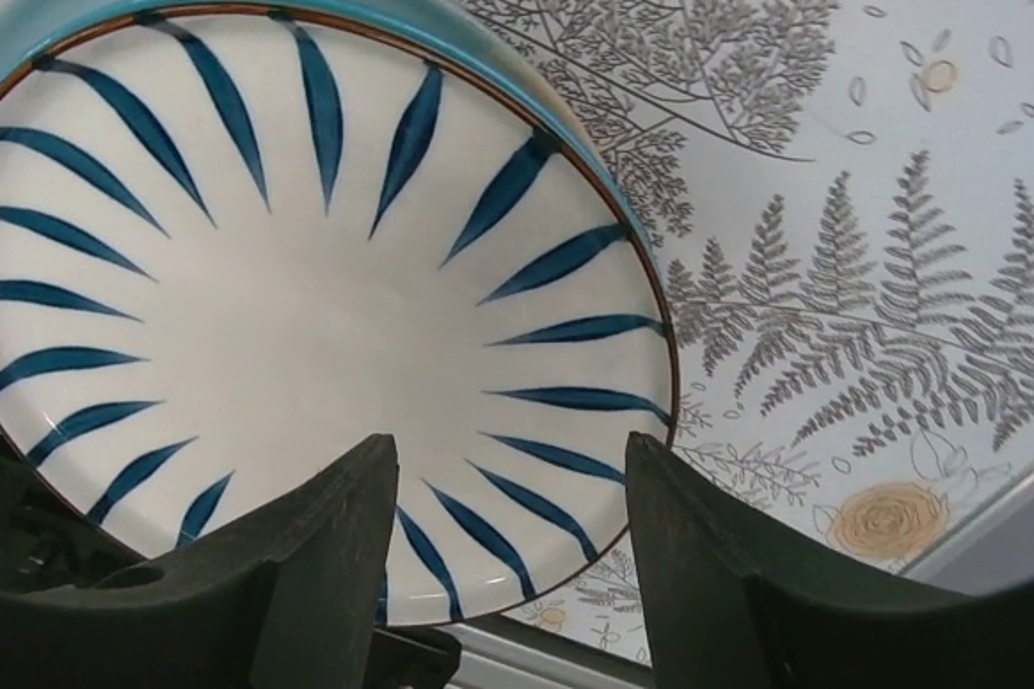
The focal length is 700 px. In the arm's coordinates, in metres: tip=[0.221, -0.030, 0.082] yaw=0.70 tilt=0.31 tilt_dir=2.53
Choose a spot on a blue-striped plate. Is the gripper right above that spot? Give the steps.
Blue-striped plate: at (256, 238)
Where the gripper would land: (525, 332)
Offset right in the image ≈ -0.071 m
Offset up in the image ≈ 0.024 m
Image right, in the arm's axes = (cos(yaw), sin(yaw)) = (cos(0.70), sin(0.70)) = (0.765, 0.644)
Image up, in the arm's axes = (-sin(yaw), cos(yaw)) = (-0.644, 0.765)
Move = offset right × image right + offset up × image up = -0.071 × (0.765, 0.644) + 0.024 × (-0.644, 0.765) = (-0.070, -0.027) m
New position = tip + move = (0.221, -0.030) + (-0.070, -0.027) = (0.151, -0.057) m
Distance to move = √((-0.070)² + (-0.027)²) = 0.075 m
Lined up (within 0.02 m)? 0.075 ≥ 0.02, so no
